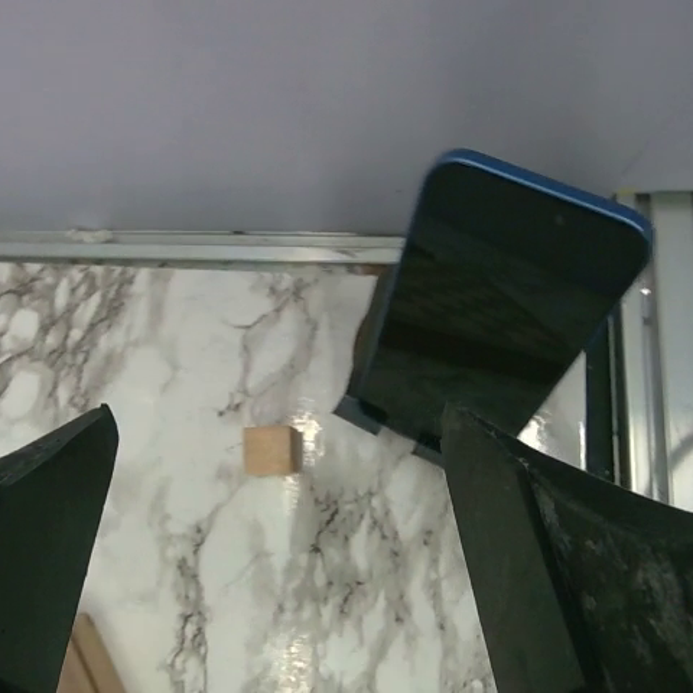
- If the gripper picked up the small wooden cube at (273,448), would it bring it closer to the camera or farther from the camera to place it at the phone? Answer in JSON.
- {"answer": "closer"}
- For the small wooden cube at (273,448) to reach the phone, which vertical direction in the image does it need to move? Answer in JSON.
- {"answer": "up"}
- For the phone to end up at the small wooden cube at (273,448), does it shift right or left? Answer in JSON.
- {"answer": "left"}
- Is the phone wider than what fits between fingers that open to 4 centimetres? Answer in JSON.
- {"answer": true}
